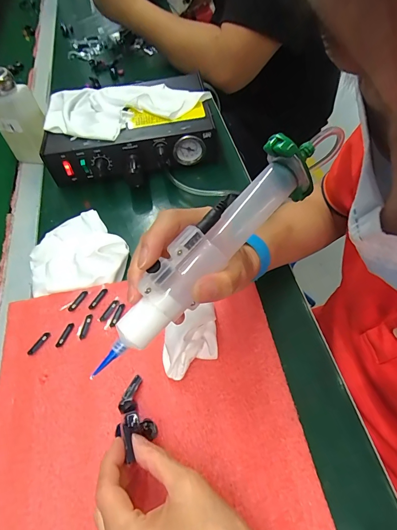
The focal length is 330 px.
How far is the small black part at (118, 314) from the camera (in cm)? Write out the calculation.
Endpoints: (123, 303), (111, 327)
Real span ≈ 2.7 cm
Span in pixels = √((123 - 111)² + (327 - 303)²) = 27 px
Distance = focal length · real span / span in pixels = 330 · 2.7 / 27 = 33.0 cm
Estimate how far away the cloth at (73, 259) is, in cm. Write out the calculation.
Endpoints: (29, 263), (127, 243)
Real span ≈ 12.0 cm
Span in pixels = √((127 - 29)² + (263 - 243)²) = 100 px
Distance = focal length · real span / span in pixels = 330 · 12.0 / 100 = 39.6 cm
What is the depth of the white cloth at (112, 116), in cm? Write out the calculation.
Endpoints: (48, 108), (211, 96)
Real span ≈ 23.2 cm
Span in pixels = √((211 - 48)² + (108 - 96)²) = 163 px
Distance = focal length · real span / span in pixels = 330 · 23.2 / 163 = 47.0 cm
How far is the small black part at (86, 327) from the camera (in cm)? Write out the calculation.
Endpoints: (90, 314), (81, 340)
Real span ≈ 2.8 cm
Span in pixels = √((90 - 81)² + (340 - 314)²) = 28 px
Distance = focal length · real span / span in pixels = 330 · 2.8 / 28 = 33.0 cm
